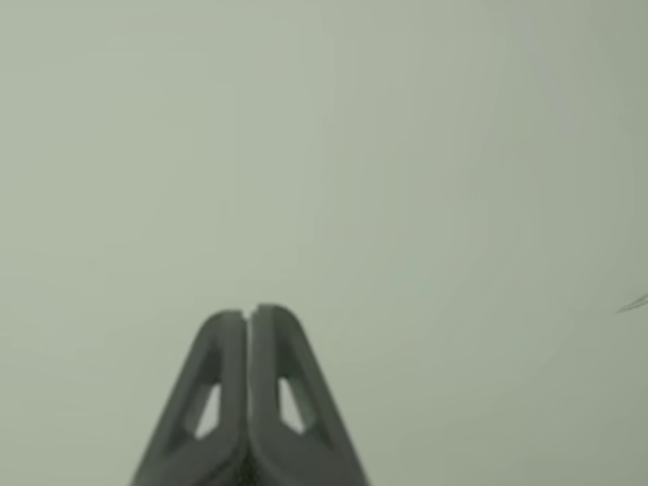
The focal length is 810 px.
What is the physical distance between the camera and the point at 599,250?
825 millimetres

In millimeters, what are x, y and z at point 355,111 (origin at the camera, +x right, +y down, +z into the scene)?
(24, -114, 746)

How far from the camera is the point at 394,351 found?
0.861 metres

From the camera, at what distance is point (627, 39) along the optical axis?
740mm

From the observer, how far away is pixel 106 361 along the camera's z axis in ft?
2.713

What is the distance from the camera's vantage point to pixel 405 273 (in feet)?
2.694

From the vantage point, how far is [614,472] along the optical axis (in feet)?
3.129

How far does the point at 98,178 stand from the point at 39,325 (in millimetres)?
175

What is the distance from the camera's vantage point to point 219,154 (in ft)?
2.458

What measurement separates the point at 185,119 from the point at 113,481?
436 mm

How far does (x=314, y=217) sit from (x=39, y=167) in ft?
0.860

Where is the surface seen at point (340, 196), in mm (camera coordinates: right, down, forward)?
(13, -43, 780)

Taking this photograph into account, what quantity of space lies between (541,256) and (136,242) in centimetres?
39.5

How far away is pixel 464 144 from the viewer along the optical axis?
76.7cm

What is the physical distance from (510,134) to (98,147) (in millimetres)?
370

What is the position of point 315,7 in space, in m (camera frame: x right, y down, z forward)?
(-0.010, -0.192, 0.704)

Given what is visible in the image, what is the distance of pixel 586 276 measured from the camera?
2.749 ft
